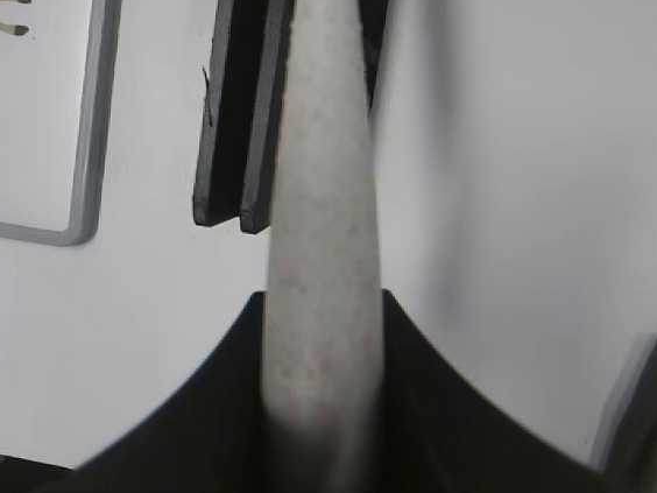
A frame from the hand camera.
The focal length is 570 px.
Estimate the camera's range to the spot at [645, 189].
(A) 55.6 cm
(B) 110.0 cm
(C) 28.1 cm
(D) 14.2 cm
C
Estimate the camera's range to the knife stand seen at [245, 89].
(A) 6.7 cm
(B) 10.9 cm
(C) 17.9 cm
C
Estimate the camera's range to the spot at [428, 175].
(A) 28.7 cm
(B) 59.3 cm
A
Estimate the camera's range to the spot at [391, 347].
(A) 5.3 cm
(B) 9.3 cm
B
